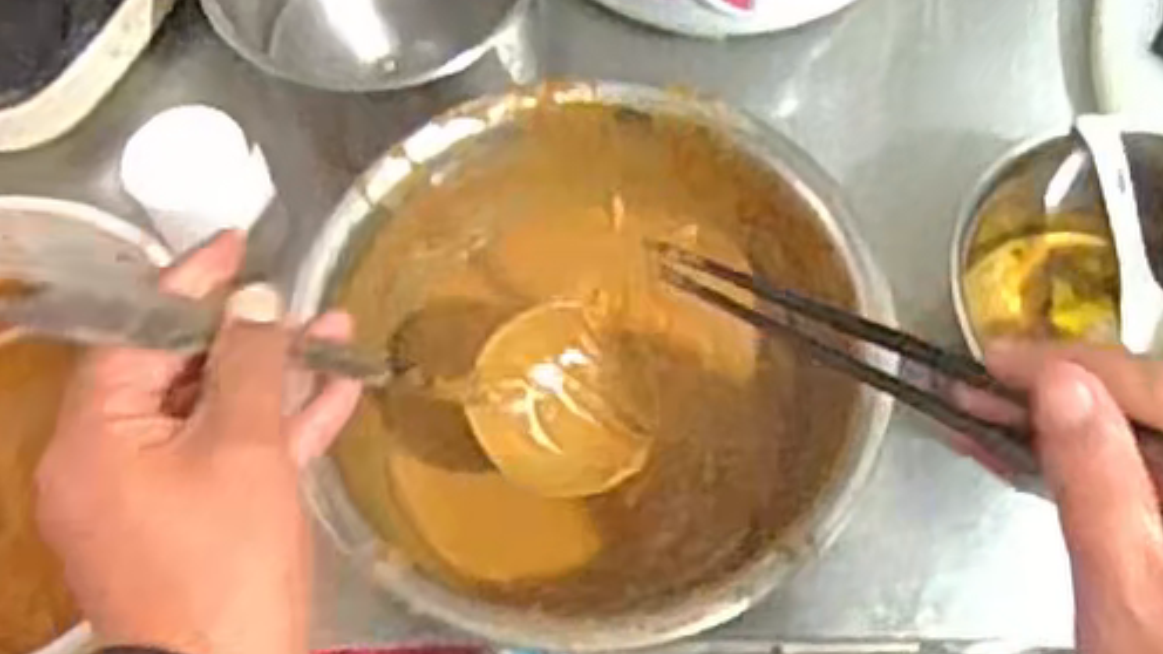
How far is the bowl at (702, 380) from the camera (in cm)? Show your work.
Opposite edges: (291, 312), (893, 312)
Actual span ~ 25.3 cm
Apparent span = 893 - 291 = 602 px
Focal length ~ 1470 px
Depth = focal length * actual span / apparent span = 1470 * 25.3 / 602 = 61.8 cm
